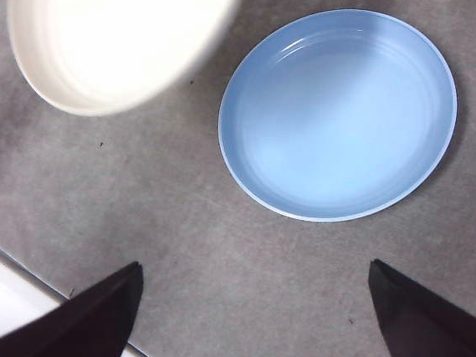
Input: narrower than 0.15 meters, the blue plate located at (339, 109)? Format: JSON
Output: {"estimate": false}
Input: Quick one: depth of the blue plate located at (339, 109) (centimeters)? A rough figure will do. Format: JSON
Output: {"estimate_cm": 35}
